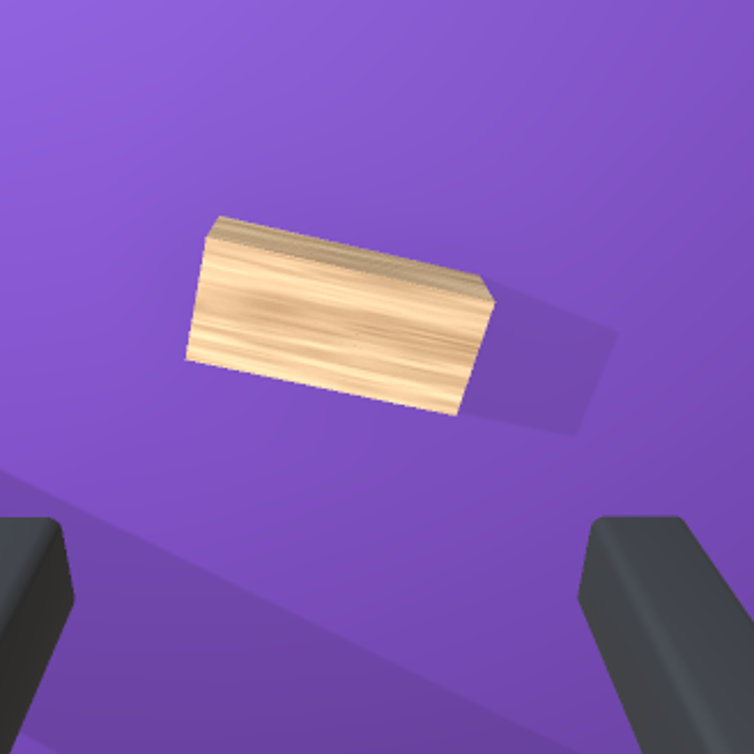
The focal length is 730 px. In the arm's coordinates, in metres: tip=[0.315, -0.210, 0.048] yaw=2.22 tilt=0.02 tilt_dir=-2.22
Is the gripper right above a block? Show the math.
Block: pixel (336, 316)
Going straight down, the gripper lands at: (330, 299)
Offset right in the picture ≈ 0.001 m
Offset up in the picture ≈ -0.005 m
Picture right, in the arm's axes = (cos(yaw), sin(yaw)) = (cos(2.22), sin(2.22)) = (-0.605, 0.797)
Picture up, in the arm's axes = (-sin(yaw), cos(yaw)) = (-0.797, -0.605)
Move = offset right × picture right + offset up × picture up = 0.001 × (-0.605, 0.797) + (-0.005) × (-0.797, -0.605) = (0.003, 0.004) m
Target = tip + move = (0.315, -0.210) + (0.003, 0.004) = (0.318, -0.206) m
Length of the move = √(0.003² + 0.004²) = 0.005 m
Lined up (within 0.02 m)? 0.005 < 0.02, so yes
